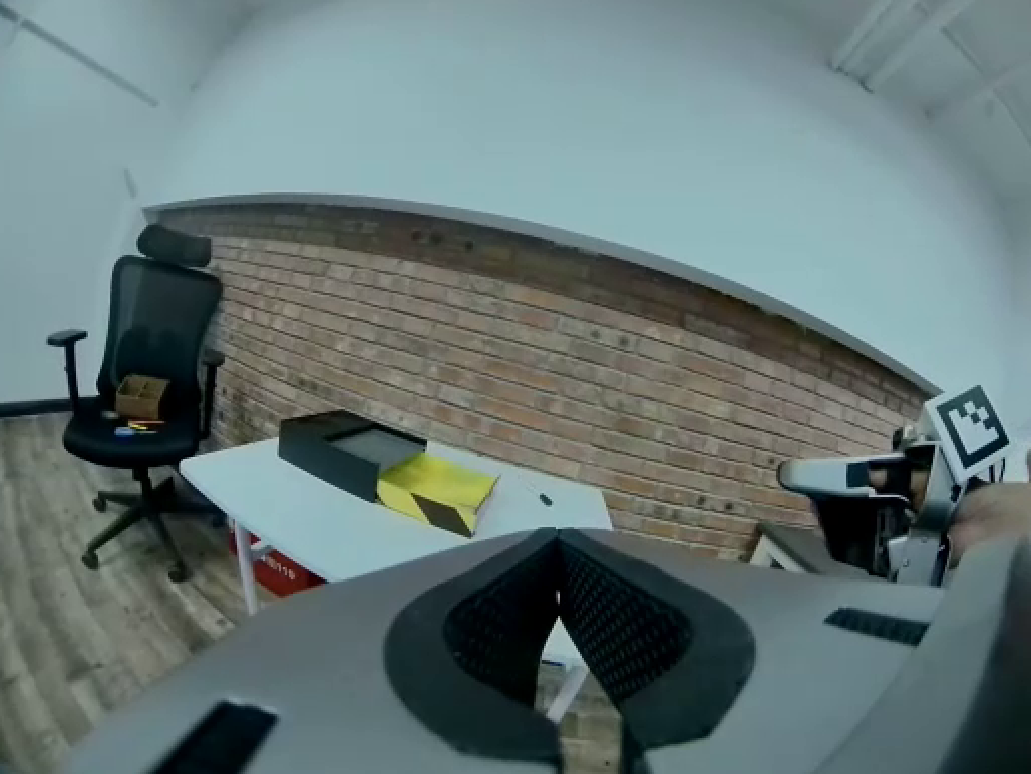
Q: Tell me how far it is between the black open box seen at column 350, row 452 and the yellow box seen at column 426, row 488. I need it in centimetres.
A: 17.3 cm
